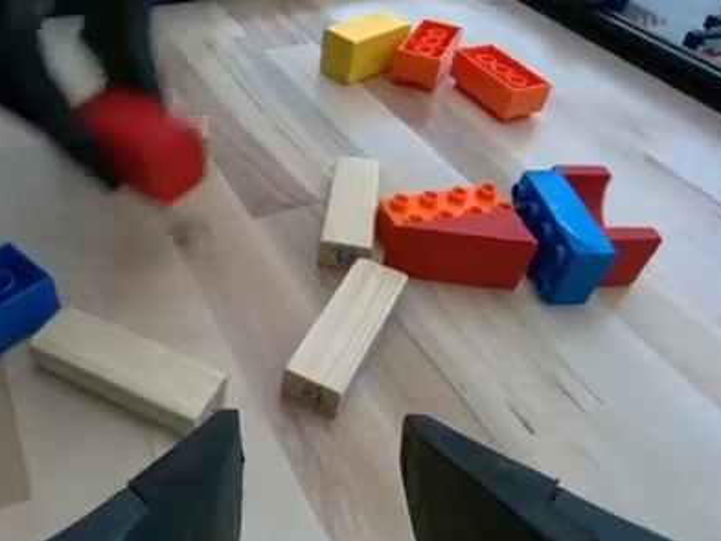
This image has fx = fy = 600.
Approach-axis distance from fingertips to the orange block at x=501, y=83, please. I need it in cm. 32.1 cm.
quick check: the orange block at x=501, y=83 left or right of the tool tip Right.
